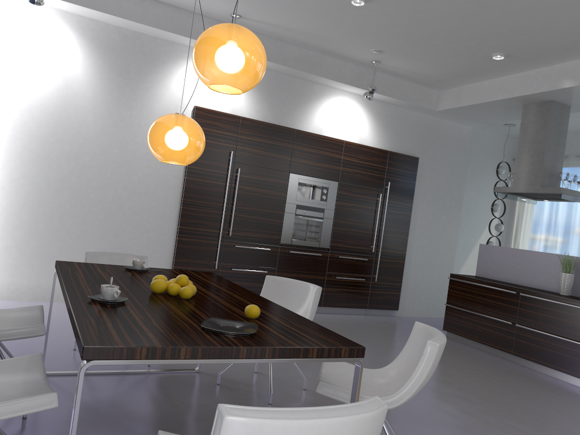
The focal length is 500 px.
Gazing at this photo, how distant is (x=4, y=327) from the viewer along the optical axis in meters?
2.83

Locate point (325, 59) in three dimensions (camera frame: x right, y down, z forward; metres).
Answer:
(0.47, -2.10, 6.67)

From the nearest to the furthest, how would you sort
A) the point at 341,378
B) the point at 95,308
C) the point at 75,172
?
the point at 95,308 → the point at 341,378 → the point at 75,172

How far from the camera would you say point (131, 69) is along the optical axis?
584 cm

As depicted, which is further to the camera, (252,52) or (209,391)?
(209,391)

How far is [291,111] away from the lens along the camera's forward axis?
681 centimetres

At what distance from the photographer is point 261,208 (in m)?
6.63

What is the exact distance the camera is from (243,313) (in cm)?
250

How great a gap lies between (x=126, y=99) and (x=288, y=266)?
295cm

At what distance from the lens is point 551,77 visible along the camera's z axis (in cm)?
594

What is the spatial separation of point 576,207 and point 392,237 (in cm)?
372

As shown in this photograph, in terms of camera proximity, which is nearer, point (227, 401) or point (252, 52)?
point (252, 52)

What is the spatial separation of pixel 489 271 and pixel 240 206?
11.2 ft

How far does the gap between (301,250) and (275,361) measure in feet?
16.4

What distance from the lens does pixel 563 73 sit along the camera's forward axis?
5.80m

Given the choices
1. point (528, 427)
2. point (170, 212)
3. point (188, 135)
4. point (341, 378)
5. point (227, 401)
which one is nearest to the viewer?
point (341, 378)

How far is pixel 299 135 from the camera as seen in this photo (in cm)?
682

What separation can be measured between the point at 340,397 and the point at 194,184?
13.9ft

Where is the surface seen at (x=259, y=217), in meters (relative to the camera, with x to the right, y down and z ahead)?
(-0.40, 0.00, 6.63)

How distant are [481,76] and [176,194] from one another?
4281mm

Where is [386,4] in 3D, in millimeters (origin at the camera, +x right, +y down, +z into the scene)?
(949, -2095, 4935)

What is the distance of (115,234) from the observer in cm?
587

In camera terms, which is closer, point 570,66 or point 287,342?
point 287,342
